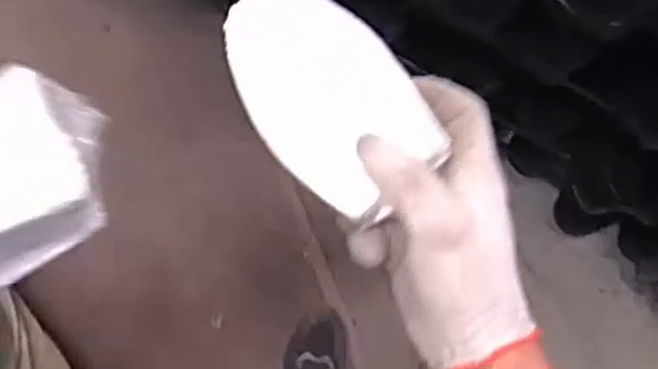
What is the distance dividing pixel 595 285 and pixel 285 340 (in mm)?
624

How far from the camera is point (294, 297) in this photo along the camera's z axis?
130.5 cm

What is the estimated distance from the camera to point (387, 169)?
39.6 centimetres

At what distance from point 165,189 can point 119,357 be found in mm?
299

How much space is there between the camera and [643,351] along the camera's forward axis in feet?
4.883

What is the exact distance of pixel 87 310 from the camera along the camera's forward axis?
1.281 metres

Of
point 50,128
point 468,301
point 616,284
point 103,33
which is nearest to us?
point 50,128

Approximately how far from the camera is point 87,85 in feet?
4.212

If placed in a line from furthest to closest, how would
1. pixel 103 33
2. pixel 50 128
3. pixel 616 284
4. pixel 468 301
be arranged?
1. pixel 616 284
2. pixel 103 33
3. pixel 468 301
4. pixel 50 128

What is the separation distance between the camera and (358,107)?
41.1cm

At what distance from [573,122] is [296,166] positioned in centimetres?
58.9

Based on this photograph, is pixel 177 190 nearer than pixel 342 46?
No

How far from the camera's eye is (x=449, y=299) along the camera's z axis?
15.32 inches

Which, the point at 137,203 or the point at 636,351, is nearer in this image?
the point at 137,203

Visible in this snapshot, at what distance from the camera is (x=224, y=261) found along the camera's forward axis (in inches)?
51.63

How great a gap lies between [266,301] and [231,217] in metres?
0.158

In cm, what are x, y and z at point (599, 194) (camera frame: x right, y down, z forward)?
(33.3, 1.3, 93.7)

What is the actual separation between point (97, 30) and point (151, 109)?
154 mm

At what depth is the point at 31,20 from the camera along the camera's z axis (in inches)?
50.51

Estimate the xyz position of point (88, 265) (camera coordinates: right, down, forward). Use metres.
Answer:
(-0.401, 0.135, 1.280)

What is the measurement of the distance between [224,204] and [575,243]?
678mm

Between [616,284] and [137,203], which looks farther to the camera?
[616,284]

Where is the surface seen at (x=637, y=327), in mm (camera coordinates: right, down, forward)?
(602, 280, 1479)
